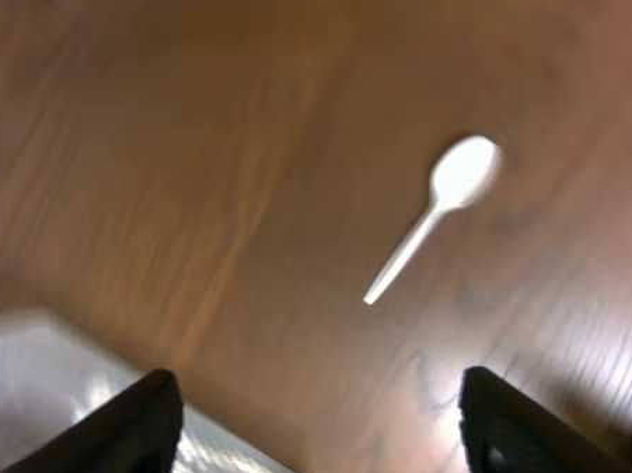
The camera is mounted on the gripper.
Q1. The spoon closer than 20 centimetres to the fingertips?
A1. Nope

